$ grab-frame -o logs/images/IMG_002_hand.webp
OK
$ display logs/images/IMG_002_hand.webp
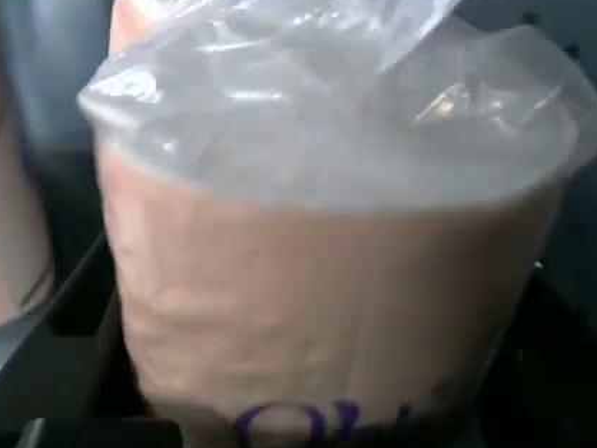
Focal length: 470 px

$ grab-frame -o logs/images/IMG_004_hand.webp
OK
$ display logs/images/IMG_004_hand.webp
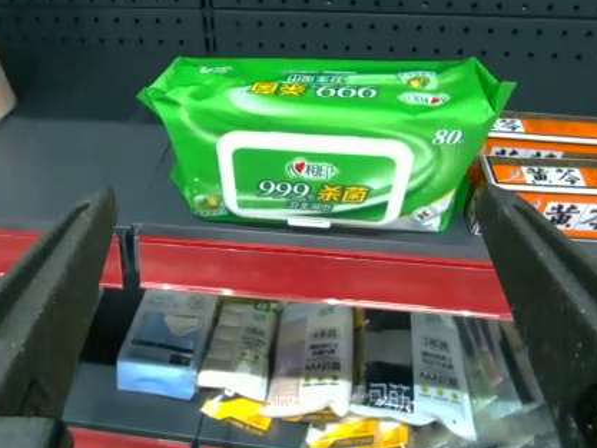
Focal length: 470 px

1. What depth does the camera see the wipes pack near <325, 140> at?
28.9 centimeters
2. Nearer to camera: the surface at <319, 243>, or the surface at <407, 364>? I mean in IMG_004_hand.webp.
The surface at <319, 243>
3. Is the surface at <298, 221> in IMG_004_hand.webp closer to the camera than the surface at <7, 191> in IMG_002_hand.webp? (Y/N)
N
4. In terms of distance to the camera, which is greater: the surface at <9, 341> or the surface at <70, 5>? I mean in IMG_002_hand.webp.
The surface at <70, 5>
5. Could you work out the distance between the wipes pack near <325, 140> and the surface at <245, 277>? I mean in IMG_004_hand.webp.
13.1 centimeters
